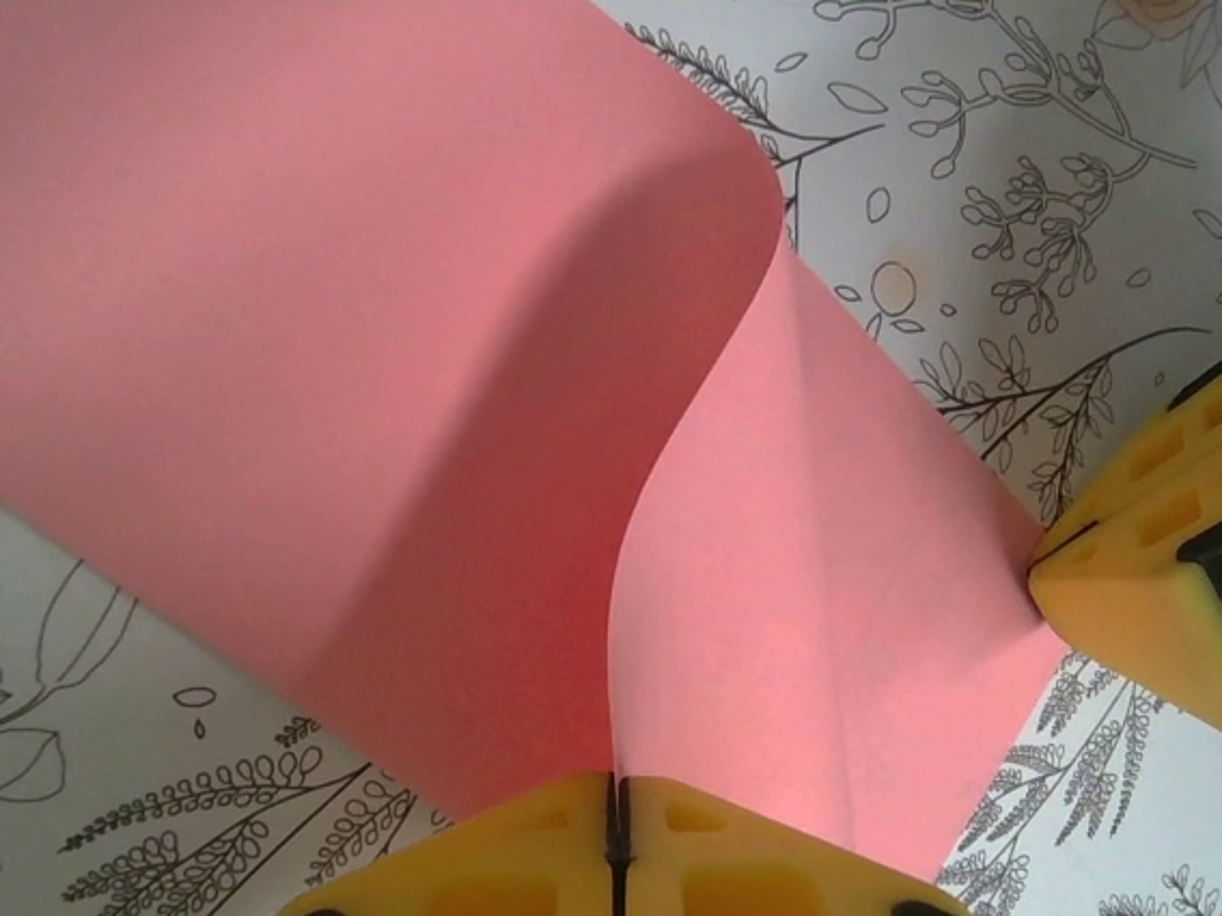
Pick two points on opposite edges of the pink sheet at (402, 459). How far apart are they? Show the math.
True size ~ 10.2 cm
Edges: (256, 673), (668, 72)
Apparent size = sqrt((668 - 256)**2 + (673 - 72)**2) = 729 px
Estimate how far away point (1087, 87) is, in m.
0.155
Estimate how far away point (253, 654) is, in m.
0.103
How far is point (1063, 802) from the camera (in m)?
0.153
